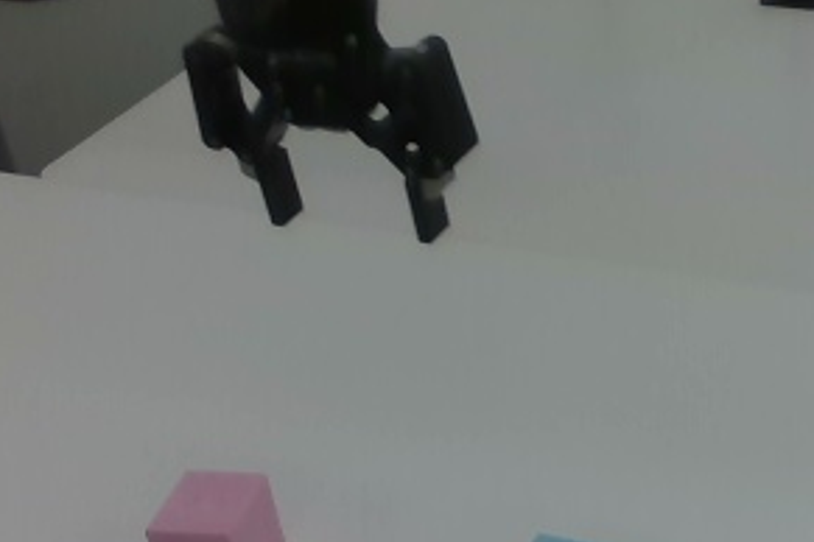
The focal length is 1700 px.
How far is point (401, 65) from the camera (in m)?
0.785
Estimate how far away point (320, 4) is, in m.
0.774
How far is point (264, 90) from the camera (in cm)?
82.5
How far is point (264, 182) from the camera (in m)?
0.874
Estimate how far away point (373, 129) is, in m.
0.810
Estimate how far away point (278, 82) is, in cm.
81.7
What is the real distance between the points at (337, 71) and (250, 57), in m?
0.051
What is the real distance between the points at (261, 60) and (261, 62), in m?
0.002
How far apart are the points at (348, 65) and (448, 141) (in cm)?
5.9
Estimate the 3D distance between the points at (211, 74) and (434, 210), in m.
0.132
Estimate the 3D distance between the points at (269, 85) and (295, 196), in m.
0.088
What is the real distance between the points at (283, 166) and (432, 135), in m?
0.118
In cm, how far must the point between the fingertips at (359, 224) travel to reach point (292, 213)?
4.3
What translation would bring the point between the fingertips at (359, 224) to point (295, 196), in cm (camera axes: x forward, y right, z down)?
2.0, -3.6, -1.6
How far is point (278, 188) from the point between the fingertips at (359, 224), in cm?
4.8
